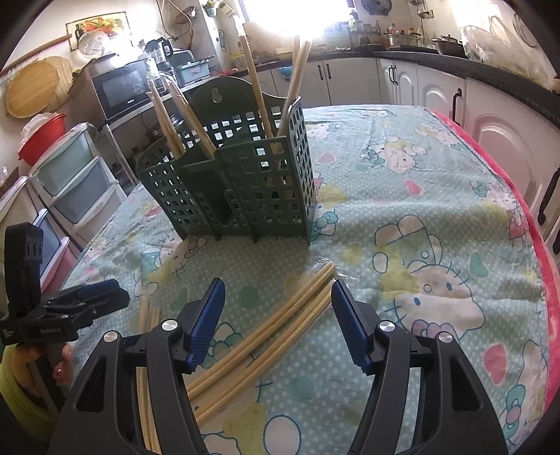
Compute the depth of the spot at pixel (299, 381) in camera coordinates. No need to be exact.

12 centimeters

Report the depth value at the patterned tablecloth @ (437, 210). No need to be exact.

18 centimeters

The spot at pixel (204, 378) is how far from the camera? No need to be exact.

13 centimeters

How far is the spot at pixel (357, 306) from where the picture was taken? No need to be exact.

9 centimeters

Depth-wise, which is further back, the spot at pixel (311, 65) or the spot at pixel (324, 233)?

the spot at pixel (311, 65)

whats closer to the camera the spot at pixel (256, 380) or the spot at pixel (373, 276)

the spot at pixel (256, 380)

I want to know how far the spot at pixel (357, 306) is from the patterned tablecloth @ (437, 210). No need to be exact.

16 centimeters

